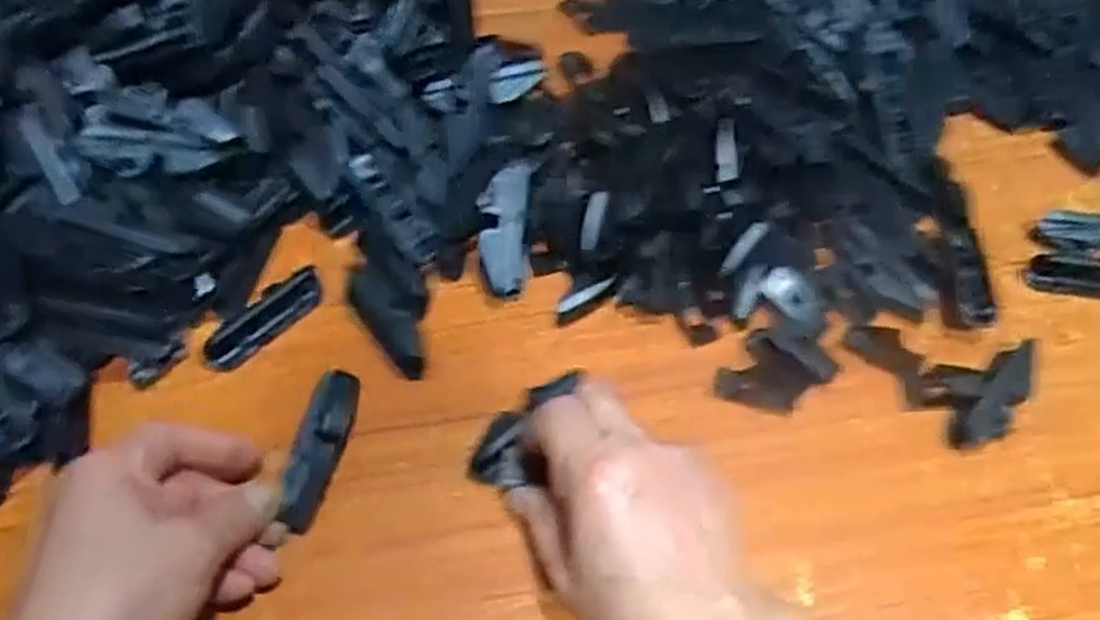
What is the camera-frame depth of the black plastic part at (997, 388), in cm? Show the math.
Edge pixels: (1027, 339), (963, 449)
True size across the line of sight ≈ 6.2 cm
Apparent size = √((1027 − 963)² + (449 − 339)²) = 127 px
Focal length ≈ 890 px
Distance = focal length × true size / apparent size = 890 × 6.2 / 127 = 43.4 cm
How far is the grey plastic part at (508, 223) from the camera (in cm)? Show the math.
Edge pixels: (510, 162), (501, 299)
True size across the line of sight ≈ 7.5 cm
Apparent size = √((510 − 501)² + (299 − 162)²) = 137 px
Distance = focal length × true size / apparent size = 890 × 7.5 / 137 = 48.7 cm
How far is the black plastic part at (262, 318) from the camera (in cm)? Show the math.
Edge pixels: (205, 363), (319, 277)
True size across the line of sight ≈ 7.5 cm
Apparent size = √((319 − 205)² + (363 − 277)²) = 143 px
Distance = focal length × true size / apparent size = 890 × 7.5 / 143 = 46.7 cm
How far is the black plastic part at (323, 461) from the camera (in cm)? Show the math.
Edge pixels: (348, 372), (287, 530)
True size across the line of sight ≈ 8.0 cm
Apparent size = √((348 − 287)² + (530 − 372)²) = 169 px
Distance = focal length × true size / apparent size = 890 × 8.0 / 169 = 42.1 cm
